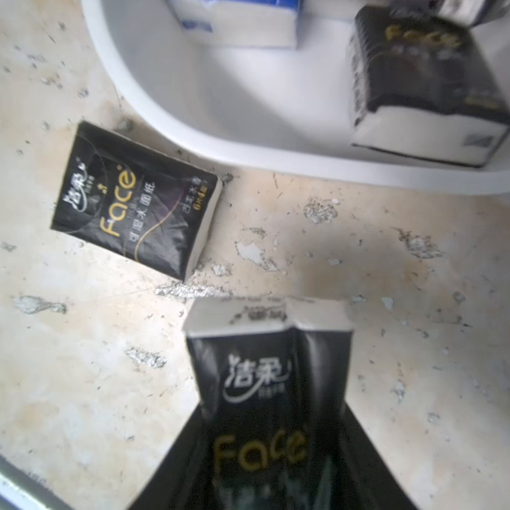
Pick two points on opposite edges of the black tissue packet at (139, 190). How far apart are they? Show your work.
True span ≈ 4.4 cm
Edge pixels: (114, 252), (155, 151)
Apparent span = √((155 − 114)² + (252 − 151)²) = 109 px
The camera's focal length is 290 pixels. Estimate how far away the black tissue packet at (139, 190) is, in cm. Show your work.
Depth = focal length × true span ÷ apparent span = 290 × 4.4 ÷ 109 = 11.7 cm
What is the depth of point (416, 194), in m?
0.145
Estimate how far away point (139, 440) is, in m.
0.158
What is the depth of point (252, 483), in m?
0.069
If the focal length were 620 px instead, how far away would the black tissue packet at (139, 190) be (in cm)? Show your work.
Depth = focal length × true span ÷ apparent span = 620 × 4.4 ÷ 109 = 25.0 cm
